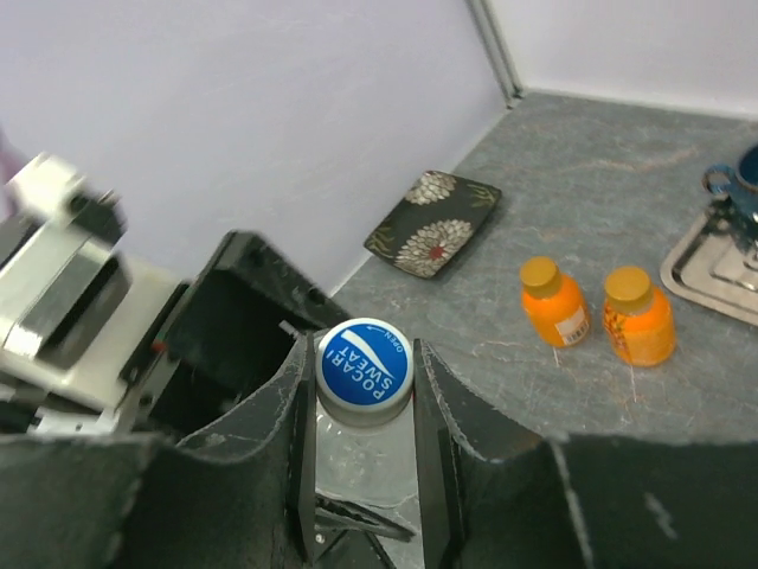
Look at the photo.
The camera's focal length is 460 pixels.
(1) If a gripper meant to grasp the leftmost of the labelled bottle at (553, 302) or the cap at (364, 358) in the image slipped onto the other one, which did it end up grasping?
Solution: the labelled bottle
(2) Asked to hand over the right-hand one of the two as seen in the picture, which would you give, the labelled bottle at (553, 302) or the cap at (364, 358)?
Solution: the labelled bottle
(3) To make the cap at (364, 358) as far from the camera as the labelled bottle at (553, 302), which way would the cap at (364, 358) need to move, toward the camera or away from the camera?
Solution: away from the camera
